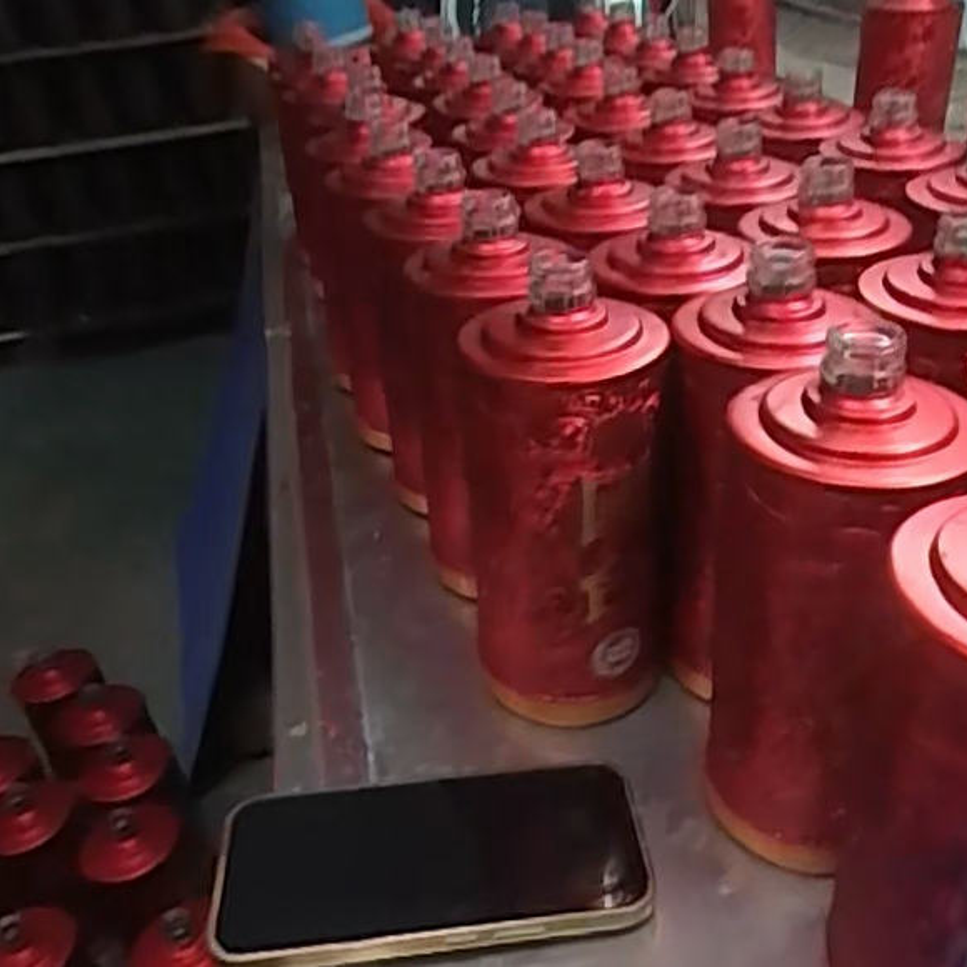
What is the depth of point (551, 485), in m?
0.406
